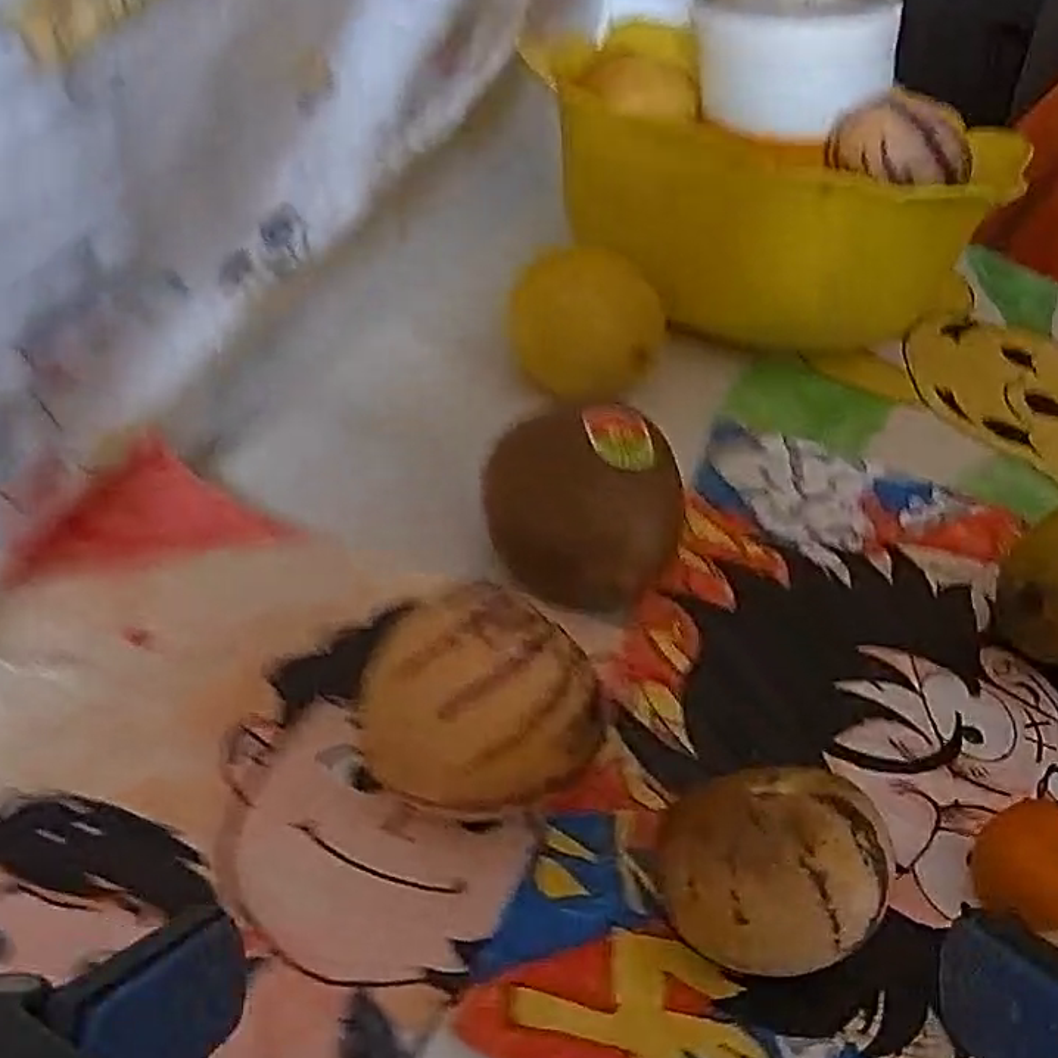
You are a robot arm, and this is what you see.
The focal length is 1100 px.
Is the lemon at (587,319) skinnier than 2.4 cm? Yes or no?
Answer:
No.
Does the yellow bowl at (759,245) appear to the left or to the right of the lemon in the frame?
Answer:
Right.
